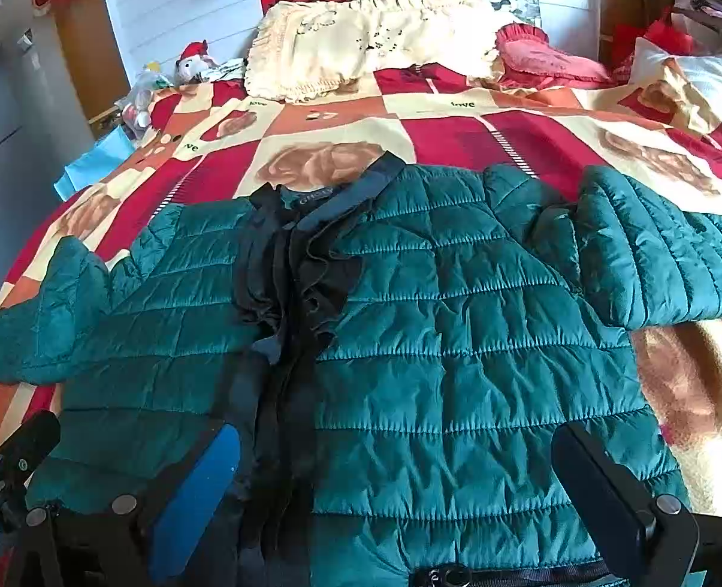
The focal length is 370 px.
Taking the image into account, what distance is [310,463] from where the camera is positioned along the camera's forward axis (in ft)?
0.584

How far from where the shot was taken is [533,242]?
0.260 metres

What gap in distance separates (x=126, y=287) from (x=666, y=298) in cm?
47.5

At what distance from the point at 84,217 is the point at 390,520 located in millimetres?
748

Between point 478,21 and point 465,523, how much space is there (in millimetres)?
1268

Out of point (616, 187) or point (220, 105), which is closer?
point (616, 187)

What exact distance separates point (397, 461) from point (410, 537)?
1.58 inches

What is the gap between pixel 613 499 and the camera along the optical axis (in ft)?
0.196

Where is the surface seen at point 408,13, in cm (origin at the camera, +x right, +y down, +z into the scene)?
(12.4, -87.1, 89.7)

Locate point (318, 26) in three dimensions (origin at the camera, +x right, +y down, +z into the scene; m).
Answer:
(-0.144, -0.807, 0.897)

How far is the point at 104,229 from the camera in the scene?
0.519 meters

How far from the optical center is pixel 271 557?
0.143 meters

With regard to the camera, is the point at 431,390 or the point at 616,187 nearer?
the point at 431,390

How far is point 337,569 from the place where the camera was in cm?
13.5

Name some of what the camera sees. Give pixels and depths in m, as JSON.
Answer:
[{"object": "teal quilted jacket", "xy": [477, 326], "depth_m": 0.228}, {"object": "red cushion", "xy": [548, 62], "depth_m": 0.750}, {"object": "zip pocket", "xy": [506, 578], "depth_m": 0.119}]

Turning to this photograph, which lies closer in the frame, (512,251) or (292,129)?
(512,251)

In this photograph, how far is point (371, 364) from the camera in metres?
0.219

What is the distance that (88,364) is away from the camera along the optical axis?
0.849ft
